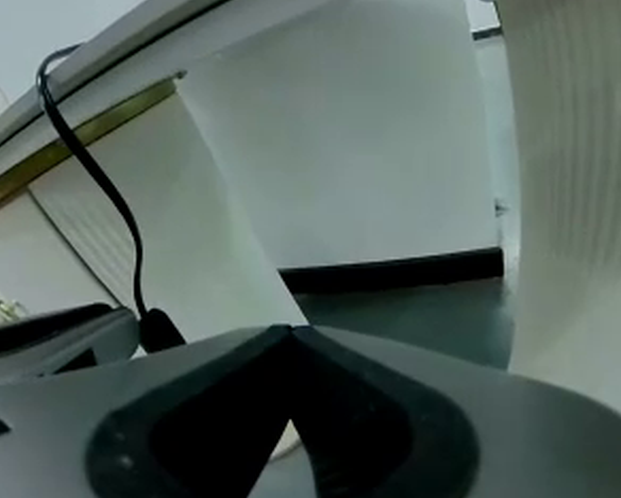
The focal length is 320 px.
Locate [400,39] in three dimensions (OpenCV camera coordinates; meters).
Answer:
(0.173, -0.372, 0.495)

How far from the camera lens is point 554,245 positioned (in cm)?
28.3

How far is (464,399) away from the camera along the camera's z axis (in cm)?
7.3

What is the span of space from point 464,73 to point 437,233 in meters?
0.392

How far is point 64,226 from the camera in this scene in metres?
0.292

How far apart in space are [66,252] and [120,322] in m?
0.225

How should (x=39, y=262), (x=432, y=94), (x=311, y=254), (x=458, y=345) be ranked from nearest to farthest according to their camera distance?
(x=39, y=262)
(x=432, y=94)
(x=458, y=345)
(x=311, y=254)

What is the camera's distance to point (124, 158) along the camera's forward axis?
0.319m

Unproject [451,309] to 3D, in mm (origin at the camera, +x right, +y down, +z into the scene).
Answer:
(361, 164, 815)

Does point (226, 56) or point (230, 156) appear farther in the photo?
point (230, 156)

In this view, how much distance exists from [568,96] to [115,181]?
0.425 metres

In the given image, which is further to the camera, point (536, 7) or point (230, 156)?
point (230, 156)

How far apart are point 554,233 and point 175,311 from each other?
443mm

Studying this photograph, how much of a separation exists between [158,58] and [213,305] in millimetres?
394

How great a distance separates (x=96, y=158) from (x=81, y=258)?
116 millimetres

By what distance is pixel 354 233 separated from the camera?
84.5 cm

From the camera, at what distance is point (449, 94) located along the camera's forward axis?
55.0 cm

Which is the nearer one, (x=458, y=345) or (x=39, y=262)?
(x=39, y=262)

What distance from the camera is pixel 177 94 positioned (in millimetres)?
399

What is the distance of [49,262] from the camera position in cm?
30.5

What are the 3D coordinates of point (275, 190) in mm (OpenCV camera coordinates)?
(-89, -147, 804)

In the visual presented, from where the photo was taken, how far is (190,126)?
0.424 metres

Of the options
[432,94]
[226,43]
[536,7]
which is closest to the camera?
[226,43]
